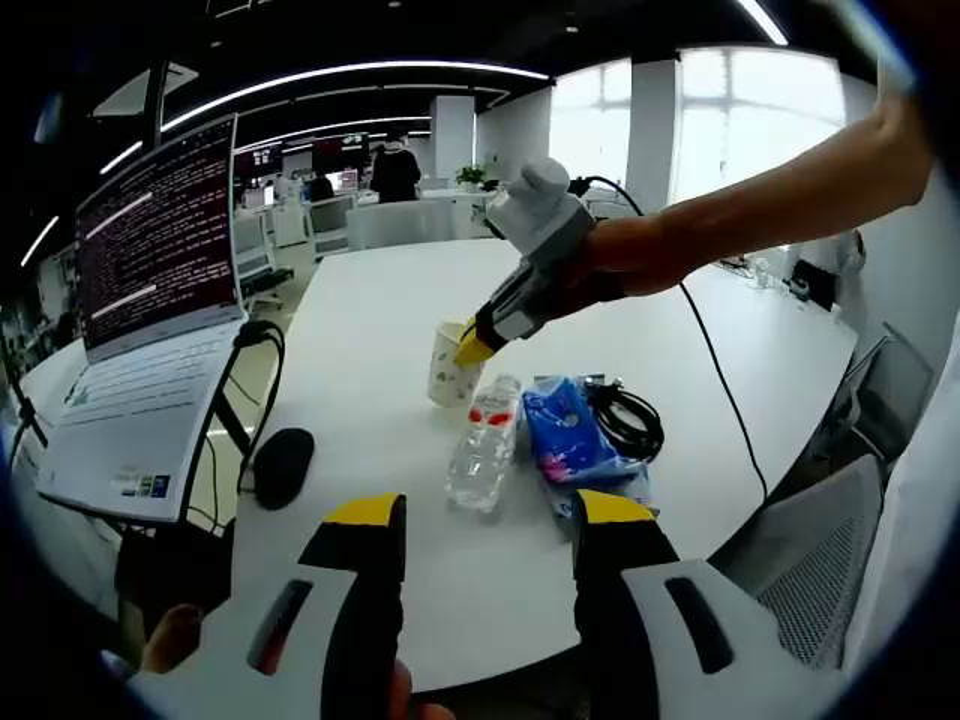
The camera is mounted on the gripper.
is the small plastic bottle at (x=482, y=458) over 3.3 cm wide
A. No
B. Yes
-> B
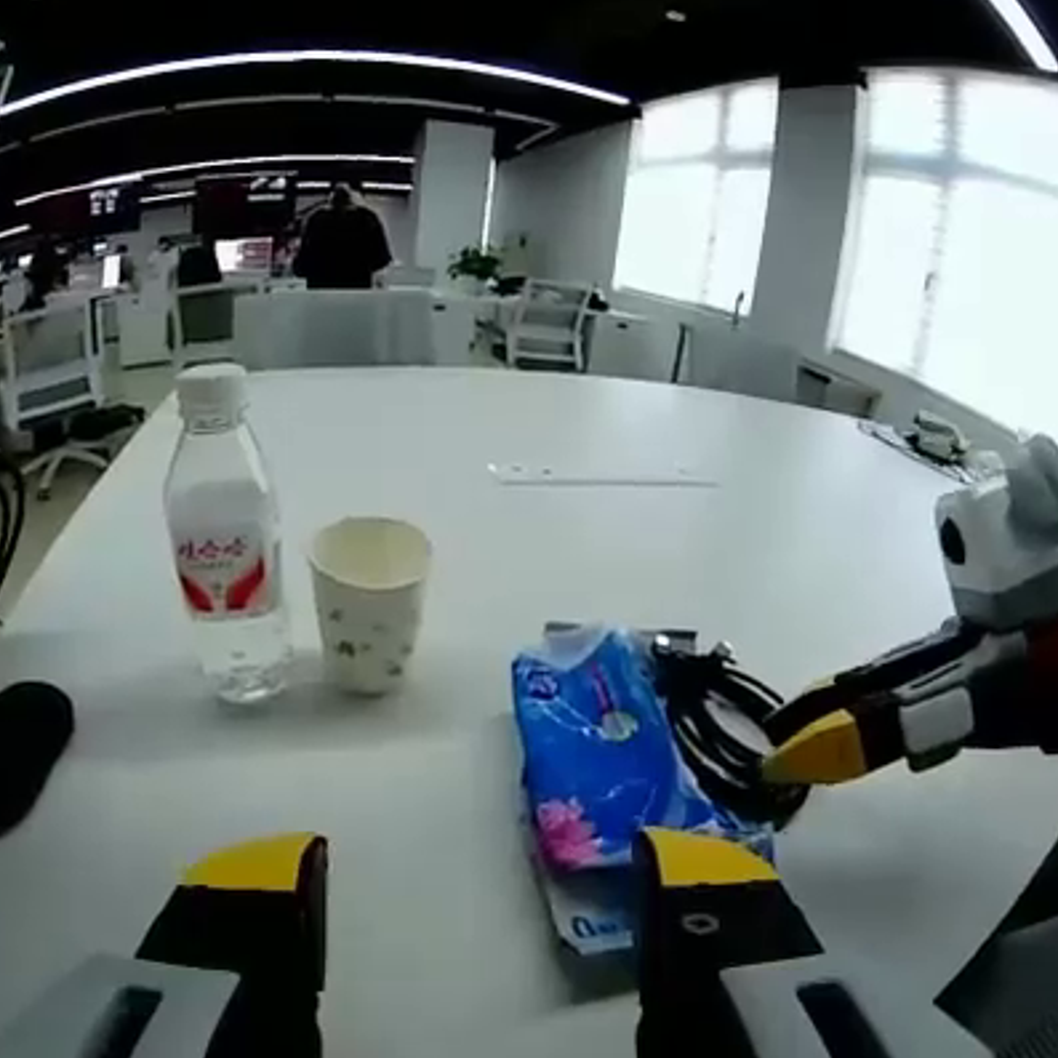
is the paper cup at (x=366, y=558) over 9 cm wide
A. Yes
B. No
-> B
